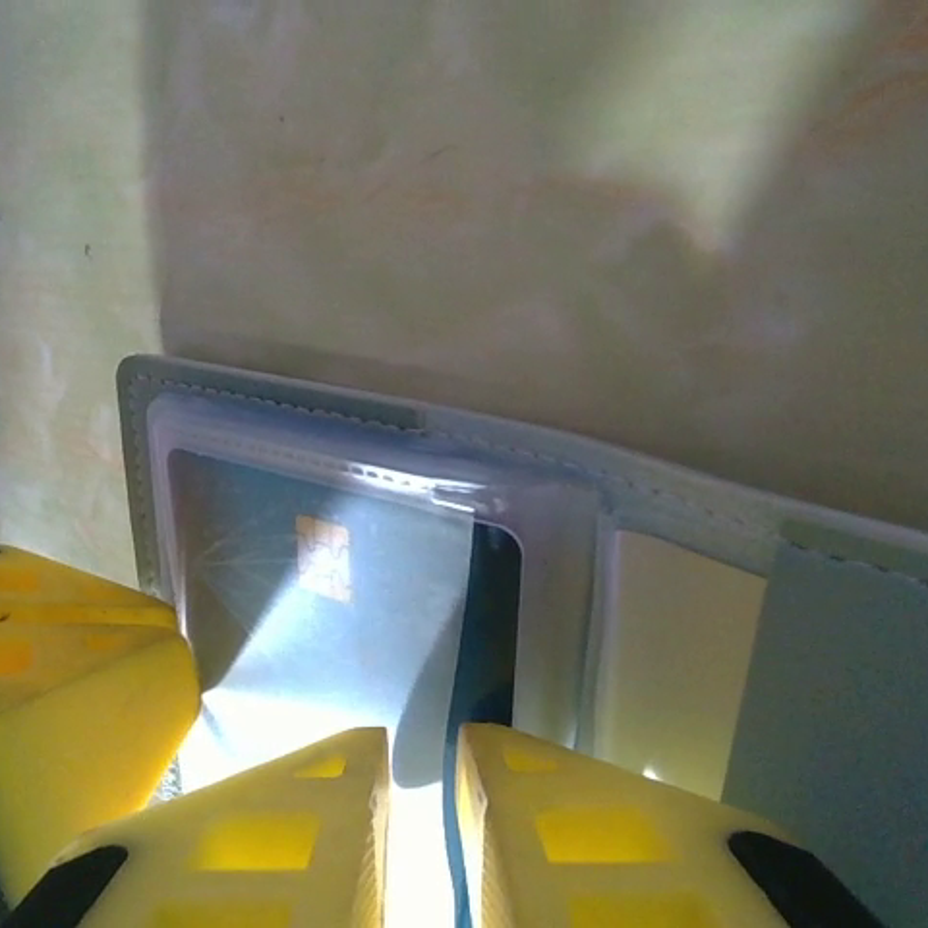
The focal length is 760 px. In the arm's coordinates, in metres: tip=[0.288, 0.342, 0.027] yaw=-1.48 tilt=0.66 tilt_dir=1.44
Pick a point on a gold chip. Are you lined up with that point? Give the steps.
Gold chip: at (323, 557)
Going straight down, the gripper lands at: (443, 745)
Error right in the image ≈ -0.018 m
Error up in the image ≈ 0.022 m
Image right, in the arm's axes = (cos(yaw), sin(yaw)) = (cos(-1.48), sin(-1.48)) = (0.091, -0.996)
Image up, in the arm's axes = (-sin(yaw), cos(yaw)) = (0.996, 0.091)
Move = error right × image right + error up × image up = -0.018 × (0.091, -0.996) + 0.022 × (0.996, 0.091) = (0.020, 0.020) m
Target = tip + move = (0.288, 0.342) + (0.020, 0.020) = (0.308, 0.362) m
Distance to move = √(0.020² + 0.020²) = 0.028 m
Lined up (within 0.02 m)? 0.028 ≥ 0.02, so no
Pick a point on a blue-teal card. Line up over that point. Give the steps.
Blue-teal card: at (312, 638)
Going straight down, the gripper lands at: (443, 745)
Error right in the image ≈ -0.021 m
Error up in the image ≈ 0.009 m
Image right, in the arm's axes = (cos(yaw), sin(yaw)) = (cos(-1.48), sin(-1.48)) = (0.091, -0.996)
Image up, in the arm's axes = (-sin(yaw), cos(yaw)) = (0.996, 0.091)
Move = error right × image right + error up × image up = -0.021 × (0.091, -0.996) + 0.009 × (0.996, 0.091) = (0.007, 0.022) m
Target = tip + move = (0.288, 0.342) + (0.007, 0.022) = (0.295, 0.364) m
Distance to move = √(0.007² + 0.022²) = 0.023 m
Lined up already (within 0.02 m)? 0.023 ≥ 0.02, so no
